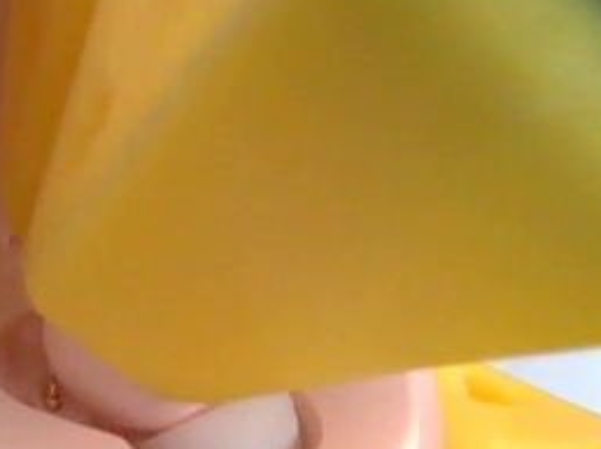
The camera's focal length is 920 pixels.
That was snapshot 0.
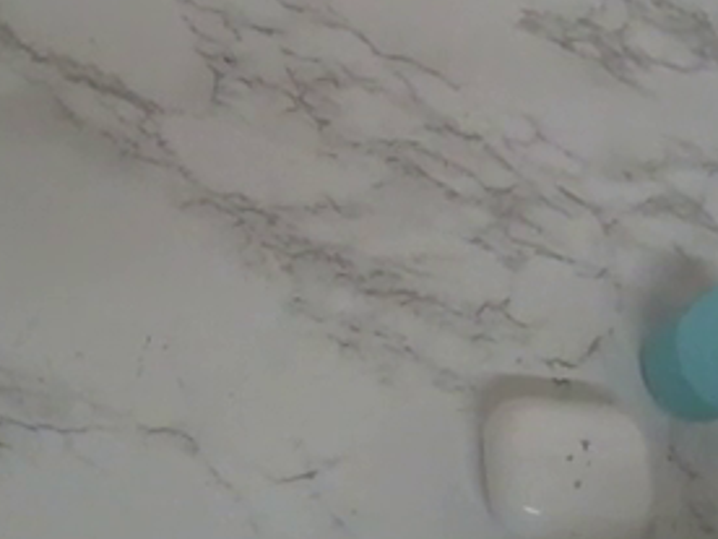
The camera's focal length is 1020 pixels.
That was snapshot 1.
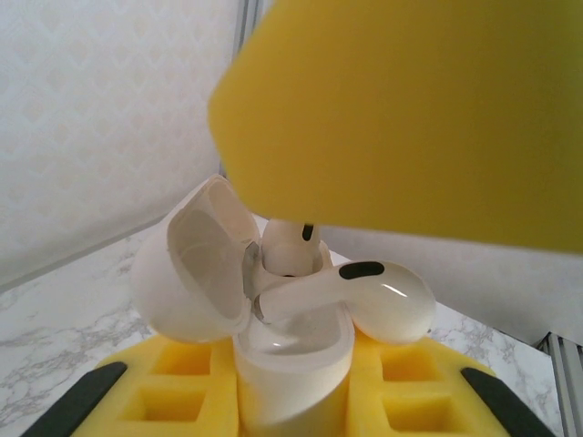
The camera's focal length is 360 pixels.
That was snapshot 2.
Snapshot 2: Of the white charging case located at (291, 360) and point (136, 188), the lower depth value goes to the white charging case located at (291, 360).
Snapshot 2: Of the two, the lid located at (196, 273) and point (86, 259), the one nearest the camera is the lid located at (196, 273).
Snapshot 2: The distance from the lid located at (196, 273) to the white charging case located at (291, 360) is 2.1 centimetres.
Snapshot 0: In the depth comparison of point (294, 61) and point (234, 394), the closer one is point (294, 61).
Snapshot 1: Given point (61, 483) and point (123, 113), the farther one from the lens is point (123, 113).
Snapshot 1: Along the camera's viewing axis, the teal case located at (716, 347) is 37.3 centimetres out.
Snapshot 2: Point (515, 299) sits 65.5 centimetres from the camera.
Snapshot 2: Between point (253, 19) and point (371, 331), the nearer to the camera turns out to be point (371, 331).
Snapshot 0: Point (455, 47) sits 3.5 centimetres from the camera.
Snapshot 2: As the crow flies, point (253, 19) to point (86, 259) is 53.4 centimetres.
